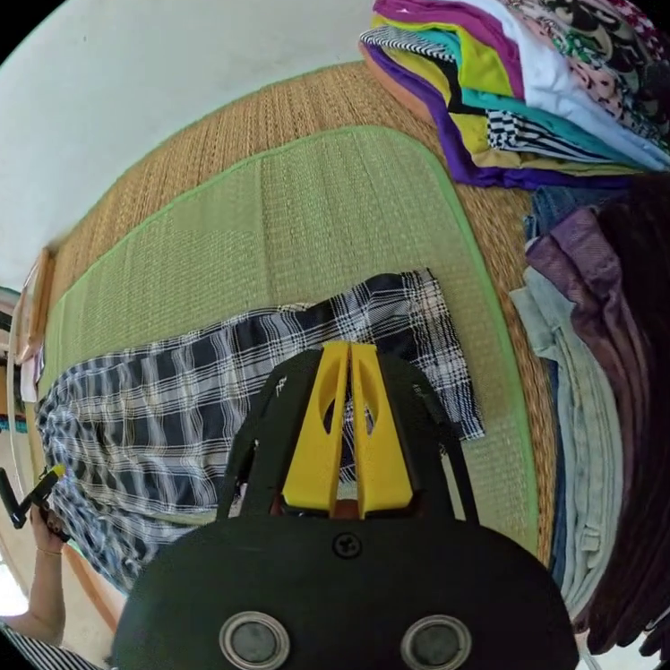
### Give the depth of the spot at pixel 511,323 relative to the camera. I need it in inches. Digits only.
6.8

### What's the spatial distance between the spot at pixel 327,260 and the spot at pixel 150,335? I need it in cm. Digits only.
23.5

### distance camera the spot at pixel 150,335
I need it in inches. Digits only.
10.4

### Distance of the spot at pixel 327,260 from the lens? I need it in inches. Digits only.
8.6

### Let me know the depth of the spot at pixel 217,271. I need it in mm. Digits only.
251

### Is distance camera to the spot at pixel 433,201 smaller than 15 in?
yes

